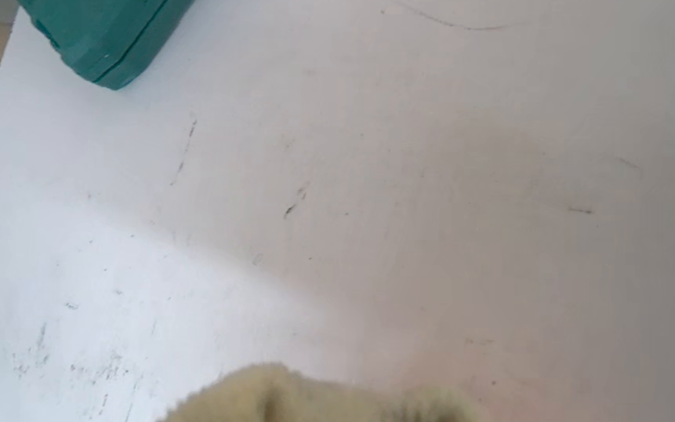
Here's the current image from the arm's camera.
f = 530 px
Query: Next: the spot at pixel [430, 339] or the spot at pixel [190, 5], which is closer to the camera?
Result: the spot at pixel [430, 339]
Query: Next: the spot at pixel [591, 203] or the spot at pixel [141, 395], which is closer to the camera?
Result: the spot at pixel [591, 203]
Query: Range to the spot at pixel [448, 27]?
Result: 32.8 centimeters
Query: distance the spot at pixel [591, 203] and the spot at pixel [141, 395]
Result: 28.7 centimeters
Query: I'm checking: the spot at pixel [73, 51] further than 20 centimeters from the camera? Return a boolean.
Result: true
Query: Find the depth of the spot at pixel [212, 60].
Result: 37.0 centimeters
